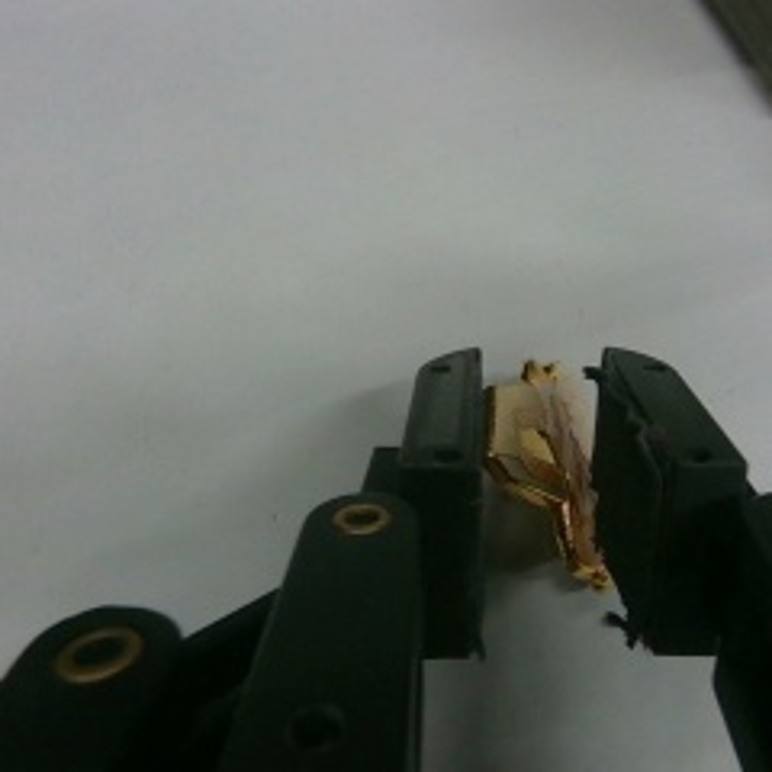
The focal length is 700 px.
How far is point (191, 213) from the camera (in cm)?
14.3
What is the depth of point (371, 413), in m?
0.126
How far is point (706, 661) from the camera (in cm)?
11.0
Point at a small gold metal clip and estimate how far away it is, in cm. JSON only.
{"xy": [535, 458], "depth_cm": 9.7}
